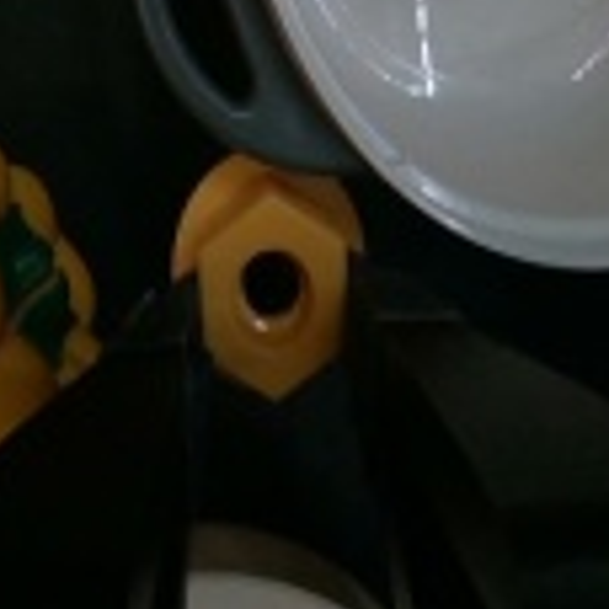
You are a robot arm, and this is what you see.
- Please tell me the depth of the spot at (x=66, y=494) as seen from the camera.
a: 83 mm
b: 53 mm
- a: 83 mm
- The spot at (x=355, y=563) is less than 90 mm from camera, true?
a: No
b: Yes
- a: No
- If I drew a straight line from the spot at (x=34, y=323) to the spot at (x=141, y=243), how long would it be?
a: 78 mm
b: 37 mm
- b: 37 mm
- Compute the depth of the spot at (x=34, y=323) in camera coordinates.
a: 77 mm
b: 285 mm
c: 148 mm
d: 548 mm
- c: 148 mm
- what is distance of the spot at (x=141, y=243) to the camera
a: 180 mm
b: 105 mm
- a: 180 mm
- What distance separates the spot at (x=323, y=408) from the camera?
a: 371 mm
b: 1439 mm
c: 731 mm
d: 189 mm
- d: 189 mm
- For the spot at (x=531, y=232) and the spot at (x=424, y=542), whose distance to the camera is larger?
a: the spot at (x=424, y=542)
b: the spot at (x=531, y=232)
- b: the spot at (x=531, y=232)
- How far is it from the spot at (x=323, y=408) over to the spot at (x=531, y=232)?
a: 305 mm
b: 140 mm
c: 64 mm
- c: 64 mm
